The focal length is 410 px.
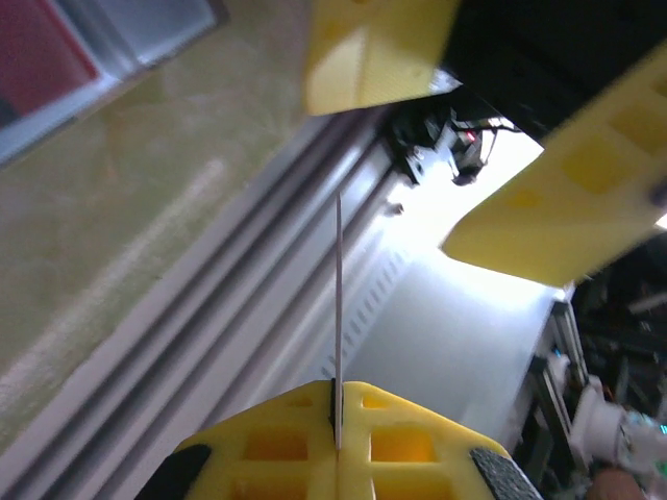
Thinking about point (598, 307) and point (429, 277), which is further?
point (598, 307)

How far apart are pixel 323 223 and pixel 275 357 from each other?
3.97 inches

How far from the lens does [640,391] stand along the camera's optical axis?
2904 millimetres

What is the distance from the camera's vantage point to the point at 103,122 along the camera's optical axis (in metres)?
0.19

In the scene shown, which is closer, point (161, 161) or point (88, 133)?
point (88, 133)

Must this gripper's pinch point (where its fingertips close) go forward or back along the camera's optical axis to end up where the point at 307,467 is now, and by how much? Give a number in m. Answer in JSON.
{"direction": "back", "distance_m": 0.038}

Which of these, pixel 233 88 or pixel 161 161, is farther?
pixel 233 88

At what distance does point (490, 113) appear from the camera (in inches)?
13.85

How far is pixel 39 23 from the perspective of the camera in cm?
16.2

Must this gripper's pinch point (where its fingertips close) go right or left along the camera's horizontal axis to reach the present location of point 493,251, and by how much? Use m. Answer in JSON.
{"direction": "right", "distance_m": 0.033}

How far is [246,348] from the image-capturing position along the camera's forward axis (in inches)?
10.43

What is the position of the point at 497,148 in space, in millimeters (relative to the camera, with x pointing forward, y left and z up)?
(486, -196, 121)

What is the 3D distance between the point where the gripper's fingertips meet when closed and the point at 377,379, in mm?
290

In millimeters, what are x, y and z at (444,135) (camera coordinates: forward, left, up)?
(382, -104, 106)

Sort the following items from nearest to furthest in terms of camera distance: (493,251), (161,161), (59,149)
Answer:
(493,251) → (59,149) → (161,161)

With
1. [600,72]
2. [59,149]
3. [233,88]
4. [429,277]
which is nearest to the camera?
[600,72]

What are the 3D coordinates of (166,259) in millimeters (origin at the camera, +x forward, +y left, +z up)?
(219, 90, -5)

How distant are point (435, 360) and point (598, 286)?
3.66m

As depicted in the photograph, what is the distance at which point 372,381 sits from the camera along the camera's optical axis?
364 mm

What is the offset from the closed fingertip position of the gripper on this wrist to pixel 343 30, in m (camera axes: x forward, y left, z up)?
(0.002, -0.001, 0.082)

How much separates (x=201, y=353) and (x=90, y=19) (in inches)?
6.96

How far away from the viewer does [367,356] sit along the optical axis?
0.35 meters

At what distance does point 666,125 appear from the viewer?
0.07 meters

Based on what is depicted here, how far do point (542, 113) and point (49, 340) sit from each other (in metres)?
0.22

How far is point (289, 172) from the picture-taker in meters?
0.28

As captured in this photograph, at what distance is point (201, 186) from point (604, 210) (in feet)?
0.66

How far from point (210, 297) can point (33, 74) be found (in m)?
0.14
